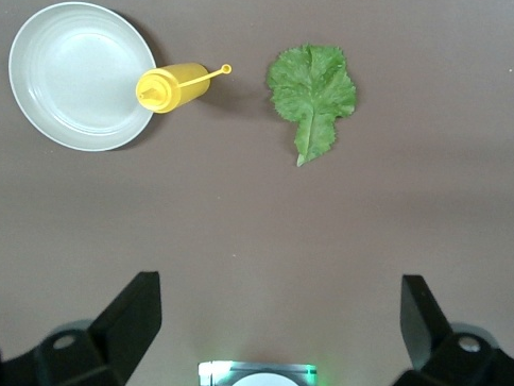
**Knock the yellow squeeze bottle located at (166, 87) into the leaf: which way does the leaf go on camera, right or left?**
right

**If the arm slides the leaf to the right in the image, does that move it away from or toward the yellow squeeze bottle located at (166, 87)?**
away from

